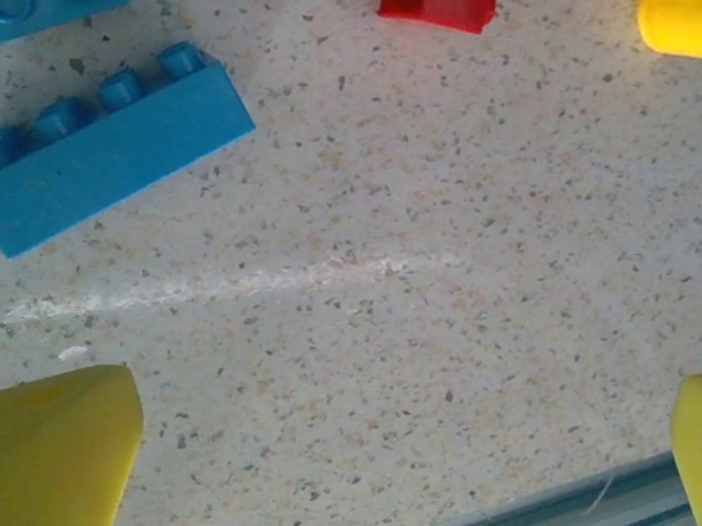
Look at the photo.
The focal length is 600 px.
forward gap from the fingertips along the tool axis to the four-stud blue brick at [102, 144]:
56mm
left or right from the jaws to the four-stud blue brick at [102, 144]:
left
